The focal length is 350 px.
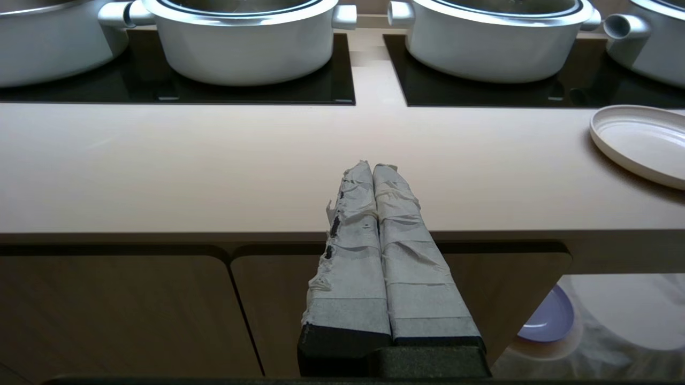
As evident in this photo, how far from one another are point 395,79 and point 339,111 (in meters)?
0.16

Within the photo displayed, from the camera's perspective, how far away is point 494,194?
0.41m

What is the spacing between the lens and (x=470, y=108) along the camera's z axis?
55.9cm

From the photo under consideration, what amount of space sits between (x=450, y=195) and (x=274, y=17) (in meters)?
0.37

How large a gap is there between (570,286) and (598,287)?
5.9 centimetres

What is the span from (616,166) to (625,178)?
26 millimetres

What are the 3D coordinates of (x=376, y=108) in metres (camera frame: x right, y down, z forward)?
(0.052, -0.142, 0.551)

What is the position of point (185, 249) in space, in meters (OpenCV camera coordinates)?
(-0.168, 0.054, 0.369)

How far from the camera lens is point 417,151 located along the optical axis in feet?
1.53

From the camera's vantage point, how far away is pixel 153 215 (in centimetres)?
37.2

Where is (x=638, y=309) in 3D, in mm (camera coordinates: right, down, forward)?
(655, 246, 767)

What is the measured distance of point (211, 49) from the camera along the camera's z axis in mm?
529

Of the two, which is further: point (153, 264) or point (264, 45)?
point (264, 45)

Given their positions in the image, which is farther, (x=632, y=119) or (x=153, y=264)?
(x=632, y=119)

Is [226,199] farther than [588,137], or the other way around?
[588,137]

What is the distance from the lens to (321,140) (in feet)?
1.58

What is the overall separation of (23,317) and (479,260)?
0.57m

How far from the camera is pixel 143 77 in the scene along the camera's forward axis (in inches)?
23.91

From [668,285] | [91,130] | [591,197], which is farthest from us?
[668,285]

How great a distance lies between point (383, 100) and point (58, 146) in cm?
46.9

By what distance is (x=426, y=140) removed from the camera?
1.599 feet

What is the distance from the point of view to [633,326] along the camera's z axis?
738 millimetres

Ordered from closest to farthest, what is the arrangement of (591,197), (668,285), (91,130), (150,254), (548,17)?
(150,254), (591,197), (91,130), (548,17), (668,285)
